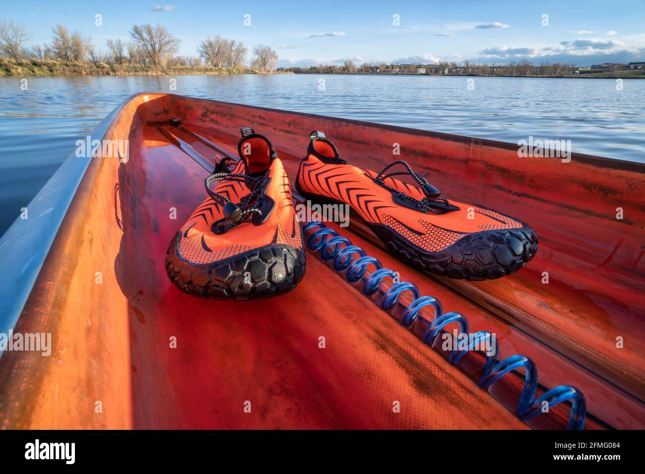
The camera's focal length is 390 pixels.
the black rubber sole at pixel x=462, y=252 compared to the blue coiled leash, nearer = blue coiled leash
